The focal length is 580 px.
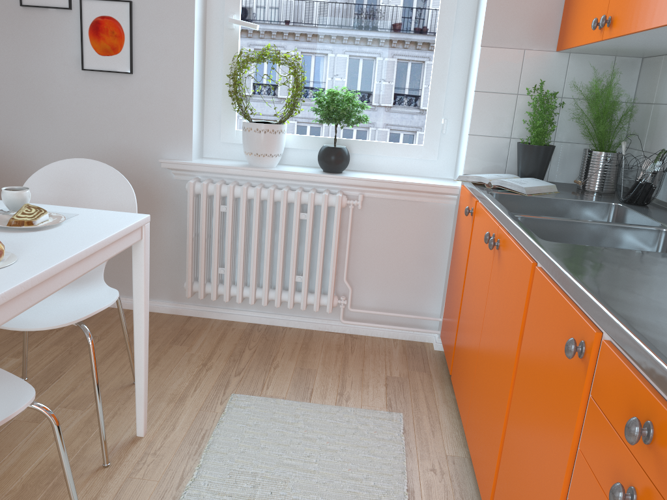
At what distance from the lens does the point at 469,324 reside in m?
2.10

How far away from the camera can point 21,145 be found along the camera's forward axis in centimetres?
288

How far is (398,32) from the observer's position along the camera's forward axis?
8.95 feet

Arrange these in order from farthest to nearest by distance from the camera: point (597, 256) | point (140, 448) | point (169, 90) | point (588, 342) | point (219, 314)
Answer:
point (219, 314)
point (169, 90)
point (140, 448)
point (597, 256)
point (588, 342)

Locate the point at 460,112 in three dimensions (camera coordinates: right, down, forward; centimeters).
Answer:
(70, -63, 280)

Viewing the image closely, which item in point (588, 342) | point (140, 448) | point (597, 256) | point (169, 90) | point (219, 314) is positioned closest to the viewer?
point (588, 342)

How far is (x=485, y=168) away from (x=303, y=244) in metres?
0.93

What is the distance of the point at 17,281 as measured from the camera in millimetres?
1151

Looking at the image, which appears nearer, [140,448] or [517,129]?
[140,448]

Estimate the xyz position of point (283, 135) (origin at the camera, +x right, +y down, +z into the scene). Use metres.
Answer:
(-0.16, -0.51, 2.74)

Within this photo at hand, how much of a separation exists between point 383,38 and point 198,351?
1.70 m

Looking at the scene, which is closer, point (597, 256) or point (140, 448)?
point (597, 256)

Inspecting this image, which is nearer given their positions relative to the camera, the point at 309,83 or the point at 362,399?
the point at 362,399

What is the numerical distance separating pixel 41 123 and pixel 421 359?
2172 mm

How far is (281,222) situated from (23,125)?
54.3 inches

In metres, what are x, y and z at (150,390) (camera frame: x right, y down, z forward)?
(-0.65, 0.58, 2.25)

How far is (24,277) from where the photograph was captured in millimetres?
1178

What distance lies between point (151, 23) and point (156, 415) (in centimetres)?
175

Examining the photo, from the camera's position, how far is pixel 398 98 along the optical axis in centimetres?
280

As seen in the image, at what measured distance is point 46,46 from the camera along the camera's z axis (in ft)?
9.01

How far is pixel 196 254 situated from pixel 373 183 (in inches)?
37.2

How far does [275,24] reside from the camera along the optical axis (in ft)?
9.10

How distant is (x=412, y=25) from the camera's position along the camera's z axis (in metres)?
2.71
